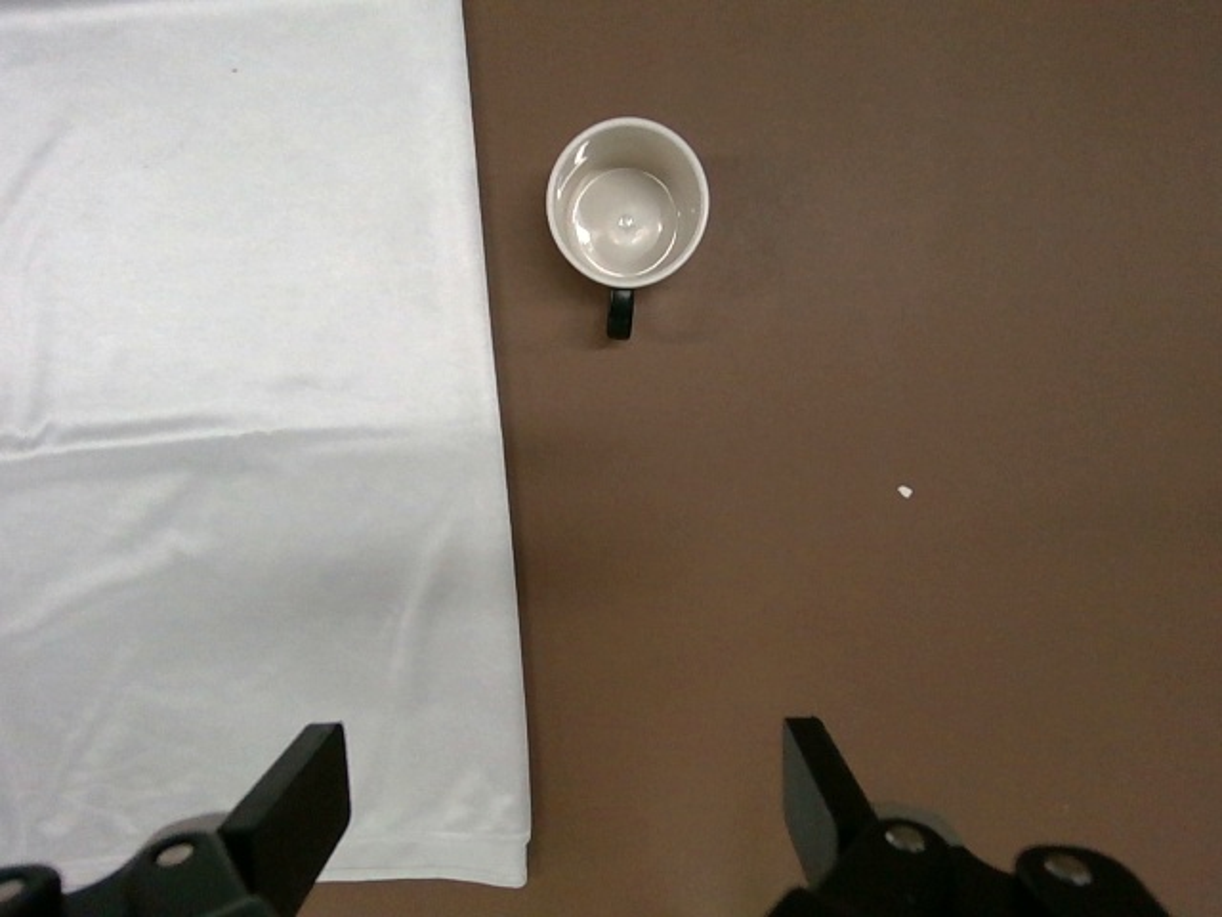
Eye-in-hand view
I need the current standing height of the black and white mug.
around 4.0 centimeters
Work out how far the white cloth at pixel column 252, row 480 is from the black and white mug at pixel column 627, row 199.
around 33.9 centimeters
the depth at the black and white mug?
around 50.7 centimeters
